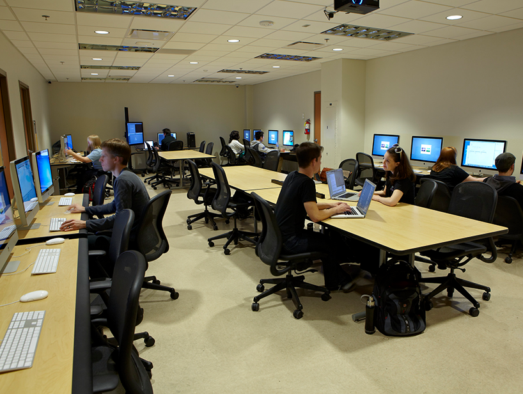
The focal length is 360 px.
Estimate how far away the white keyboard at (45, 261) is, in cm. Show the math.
Endpoints: (31, 273), (60, 249)
Physical span ≈ 21.2 cm
Apparent span = sqrt((60 - 31)^2 + (273 - 249)^2) = 38 px
Depth = focal length * physical span / apparent span = 360 * 21.2 / 38 = 200.8 cm
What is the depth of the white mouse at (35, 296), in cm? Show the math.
Endpoints: (19, 298), (48, 293)
Physical span ≈ 12.7 cm
Apparent span = sqrt((48 - 19)^2 + (298 - 293)^2) = 29 px
Depth = focal length * physical span / apparent span = 360 * 12.7 / 29 = 157.7 cm
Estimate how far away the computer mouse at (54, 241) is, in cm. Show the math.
Endpoints: (45, 242), (64, 240)
Physical span ≈ 12.5 cm
Apparent span = sqrt((64 - 45)^2 + (242 - 240)^2) = 19 px
Depth = focal length * physical span / apparent span = 360 * 12.5 / 19 = 236.8 cm
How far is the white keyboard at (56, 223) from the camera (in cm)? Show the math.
Endpoints: (50, 219), (66, 219)
Physical span ≈ 11.9 cm
Apparent span = 66 - 50 = 16 px
Depth = focal length * physical span / apparent span = 360 * 11.9 / 16 = 267.8 cm
